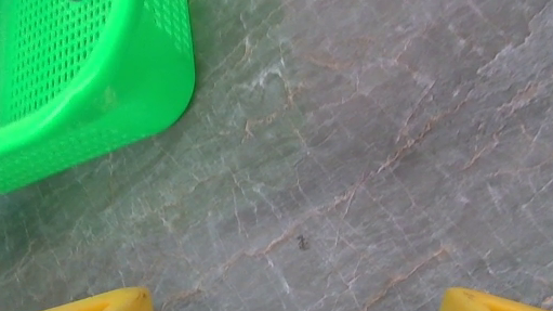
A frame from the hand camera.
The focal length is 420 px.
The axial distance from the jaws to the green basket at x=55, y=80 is 25cm.
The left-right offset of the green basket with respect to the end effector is 19cm left.
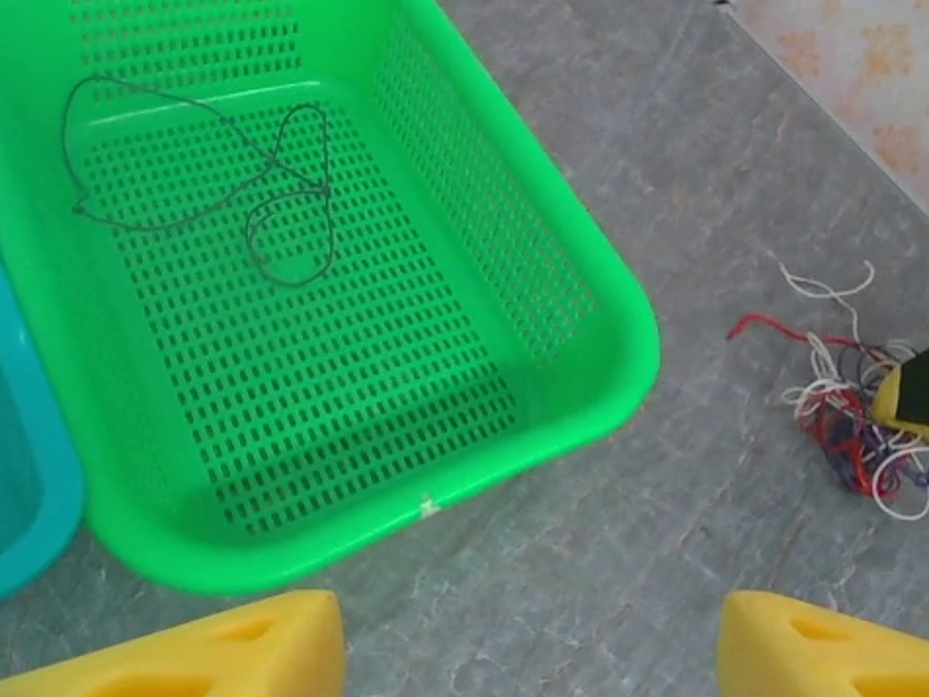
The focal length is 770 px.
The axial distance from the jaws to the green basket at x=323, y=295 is 35cm.
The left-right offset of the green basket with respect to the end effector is 12cm left.
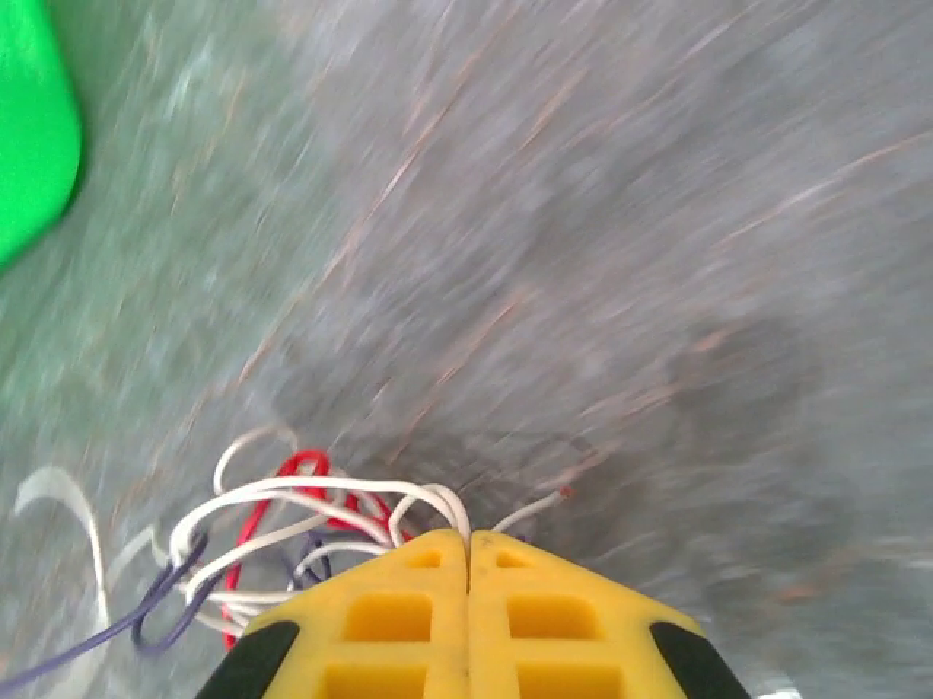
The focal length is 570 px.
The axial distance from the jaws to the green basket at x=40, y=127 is 13cm.
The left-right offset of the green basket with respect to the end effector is 14cm left.
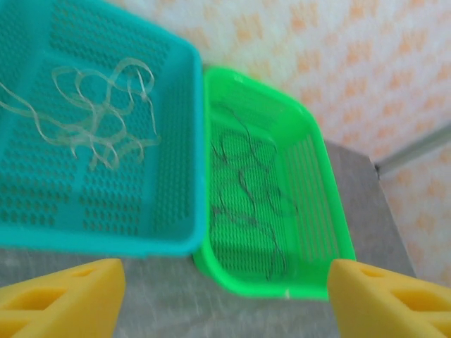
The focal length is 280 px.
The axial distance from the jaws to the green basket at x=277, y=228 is 33cm.
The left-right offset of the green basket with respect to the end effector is 9cm right.
